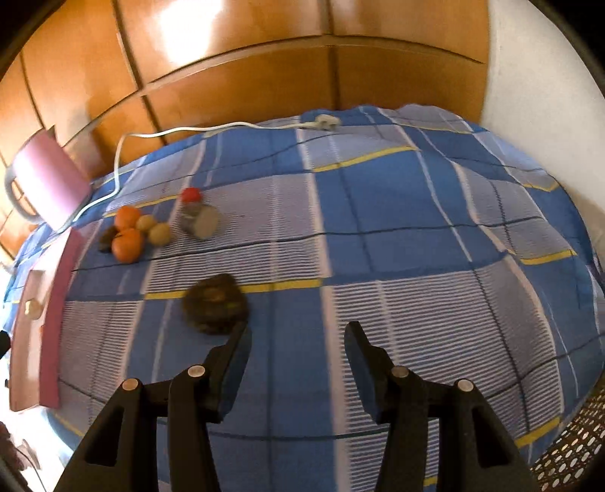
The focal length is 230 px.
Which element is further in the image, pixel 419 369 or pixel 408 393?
pixel 419 369

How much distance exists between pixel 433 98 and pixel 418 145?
9.03 inches

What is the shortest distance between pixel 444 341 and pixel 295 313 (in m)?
0.106

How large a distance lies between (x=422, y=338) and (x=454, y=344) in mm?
25

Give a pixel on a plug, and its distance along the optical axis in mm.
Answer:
(326,122), 301 mm

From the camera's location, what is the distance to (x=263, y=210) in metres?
0.229

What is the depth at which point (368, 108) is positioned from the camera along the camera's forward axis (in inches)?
14.58

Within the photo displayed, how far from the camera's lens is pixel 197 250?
0.684 ft

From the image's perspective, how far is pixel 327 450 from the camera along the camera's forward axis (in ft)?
0.316

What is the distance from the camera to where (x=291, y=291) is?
168 mm

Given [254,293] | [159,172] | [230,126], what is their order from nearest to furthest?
[254,293] → [159,172] → [230,126]

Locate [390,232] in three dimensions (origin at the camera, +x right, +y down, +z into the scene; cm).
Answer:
(8.1, -2.7, 18.9)

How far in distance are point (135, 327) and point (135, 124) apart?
0.467 m

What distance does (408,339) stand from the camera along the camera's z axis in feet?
0.436

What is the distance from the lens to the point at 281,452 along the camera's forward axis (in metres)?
0.099

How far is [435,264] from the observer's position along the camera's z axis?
16.4 centimetres

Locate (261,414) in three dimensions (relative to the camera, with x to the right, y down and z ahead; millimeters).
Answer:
(-22, 89, 115)

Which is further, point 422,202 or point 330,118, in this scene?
point 330,118
